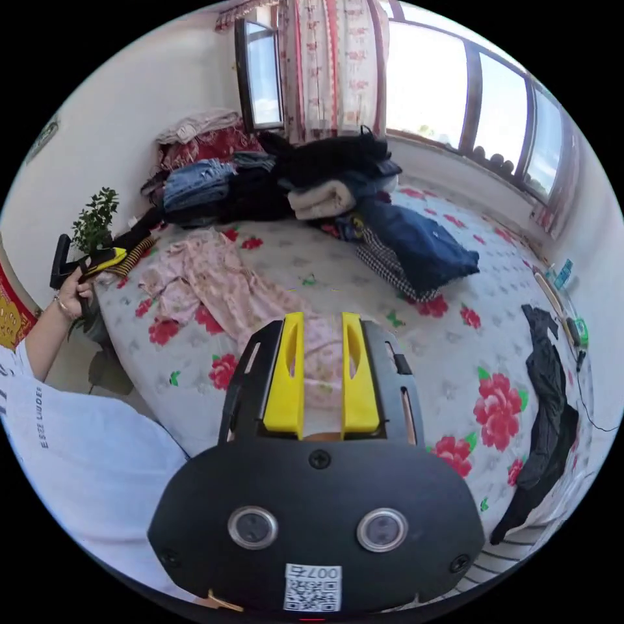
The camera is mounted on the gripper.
Is pixel (x=189, y=353) in front of pixel (x=355, y=189), as seen from the camera? Return a boolean.
True

Is pixel (x=361, y=164) in front of pixel (x=277, y=244), as seen from the camera? Return a boolean.
True

Is pixel (x=236, y=168) in front of pixel (x=347, y=177), as seen from the camera? Return a boolean.
False

Distance of pixel (x=364, y=273) from the lens in inches?
21.3in.

I'm wondering how far pixel (x=364, y=273) is from pixel (x=347, y=177). Answer in inches.
11.7in.

